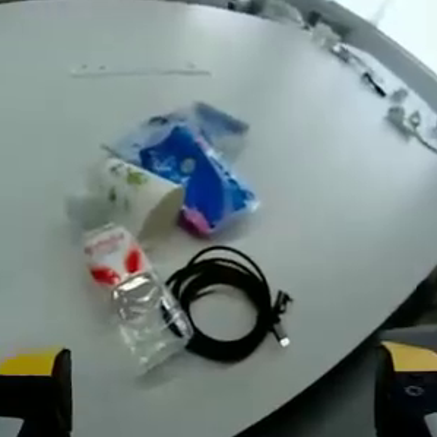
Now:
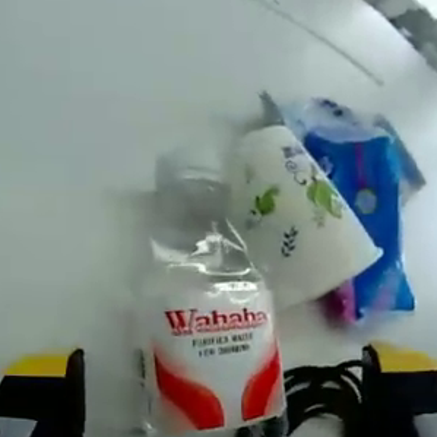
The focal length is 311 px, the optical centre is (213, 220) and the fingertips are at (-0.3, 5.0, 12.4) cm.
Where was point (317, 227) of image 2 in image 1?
[137, 192]
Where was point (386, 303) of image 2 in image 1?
[228, 210]
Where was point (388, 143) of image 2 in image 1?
[180, 128]
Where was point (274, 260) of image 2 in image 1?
[124, 217]
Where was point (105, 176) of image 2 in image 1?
[36, 227]
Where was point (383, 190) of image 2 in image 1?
[195, 153]
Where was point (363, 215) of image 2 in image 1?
[189, 173]
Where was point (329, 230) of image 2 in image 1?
[142, 191]
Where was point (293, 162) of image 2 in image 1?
[117, 172]
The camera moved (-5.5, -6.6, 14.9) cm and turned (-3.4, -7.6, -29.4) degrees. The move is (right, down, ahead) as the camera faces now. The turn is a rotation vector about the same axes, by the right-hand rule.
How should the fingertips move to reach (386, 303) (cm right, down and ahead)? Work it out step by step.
Match in image 1: (228, 210)
Lens distortion: too large to triangulate
Depth by eye ≈ 19.4 cm
Right of the camera ≈ 12.5 cm
Down from the camera ≈ 6.0 cm
From the fingertips = (right, down, depth) - fingertips = (12.5, 6.0, 19.4) - (-0.3, 5.0, 12.4) = (12.8, 1.0, 7.0) cm
Would closing now pinch that exact spot? no
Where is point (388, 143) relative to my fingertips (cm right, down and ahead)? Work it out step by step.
Match in image 1: (180, 128)
Lens distortion: too large to triangulate
Depth by eye ≈ 19.5 cm
Right of the camera ≈ 12.7 cm
Down from the camera ≈ -5.5 cm
From the fingertips = (right, down, depth) - fingertips = (12.7, -5.5, 19.5) - (-0.3, 5.0, 12.4) = (13.0, -10.5, 7.1) cm
Would closing now pinch that exact spot? no
